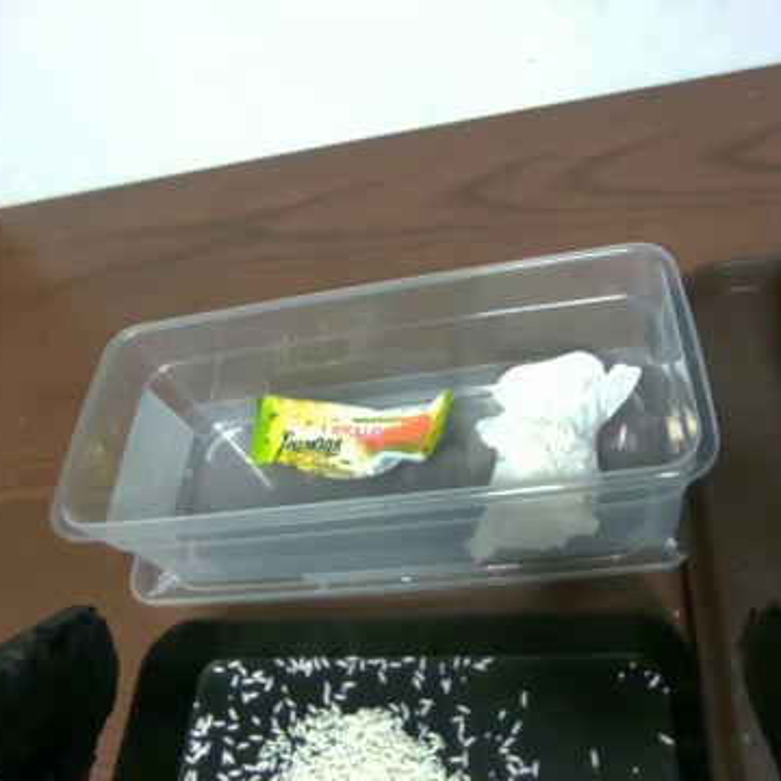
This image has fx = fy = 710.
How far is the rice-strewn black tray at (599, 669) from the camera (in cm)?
35.2
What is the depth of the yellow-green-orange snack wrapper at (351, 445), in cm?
44.4
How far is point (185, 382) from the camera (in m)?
0.441
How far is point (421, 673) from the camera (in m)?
0.359
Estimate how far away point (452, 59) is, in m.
0.578
